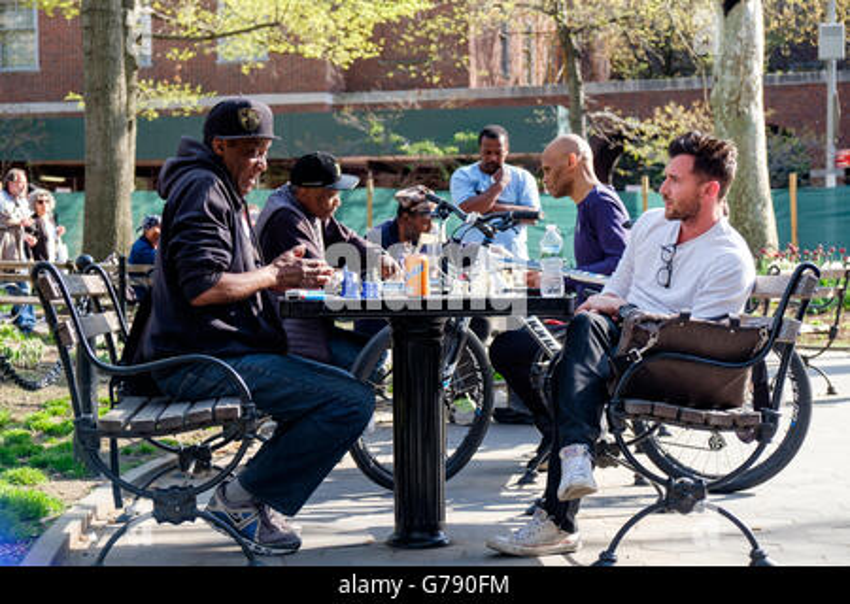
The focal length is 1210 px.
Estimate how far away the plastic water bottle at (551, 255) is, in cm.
516.8
